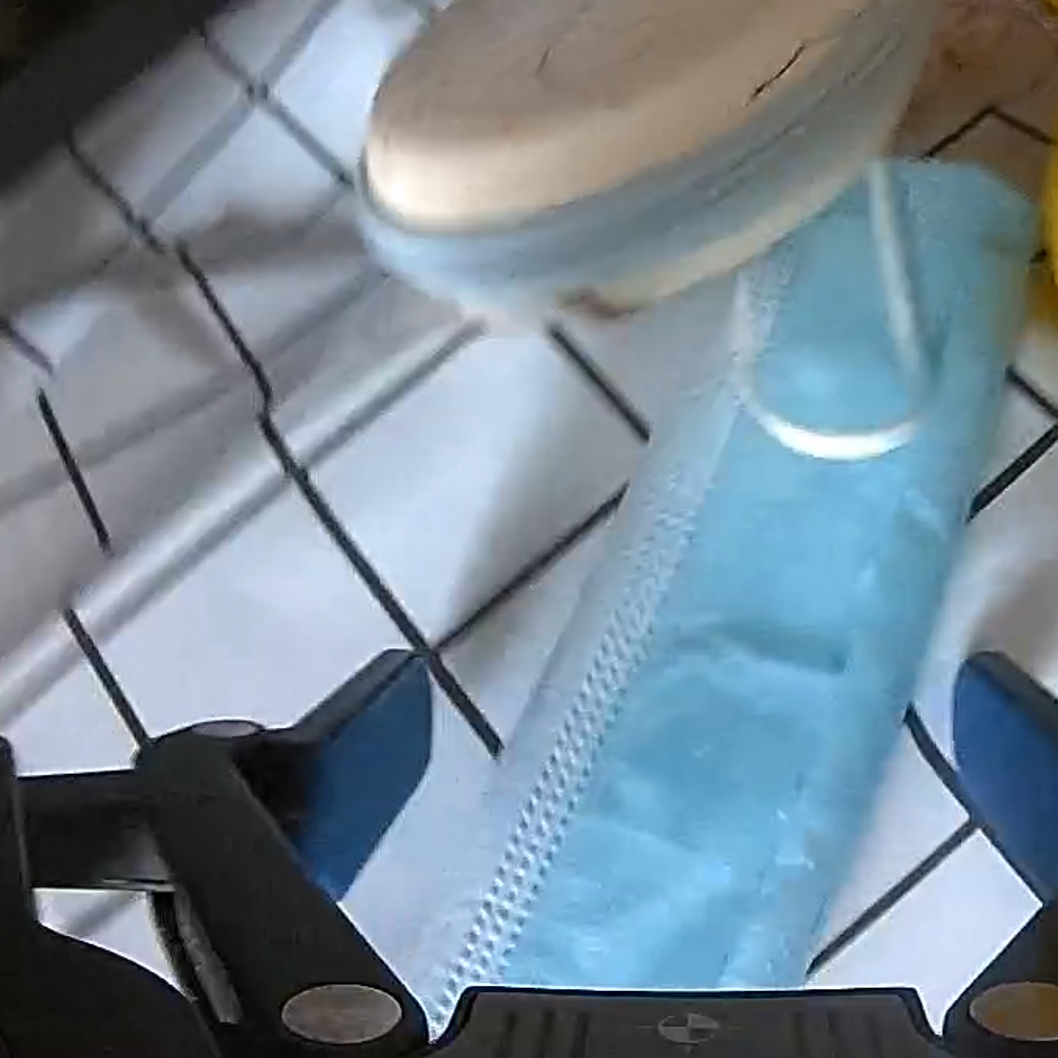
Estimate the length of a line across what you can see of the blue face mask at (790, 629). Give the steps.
True span: about 4.7 cm
Edge pixels: (606, 550), (911, 681)
Span in pixels = sqrt((911 - 606)^2 + (681 - 550)^2) = 332 px
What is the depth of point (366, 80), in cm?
27.8
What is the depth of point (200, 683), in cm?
17.0
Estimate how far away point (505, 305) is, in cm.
16.6
